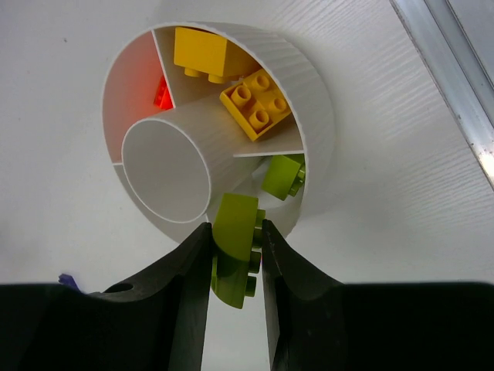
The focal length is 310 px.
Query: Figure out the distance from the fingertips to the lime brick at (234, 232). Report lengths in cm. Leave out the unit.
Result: 1.1
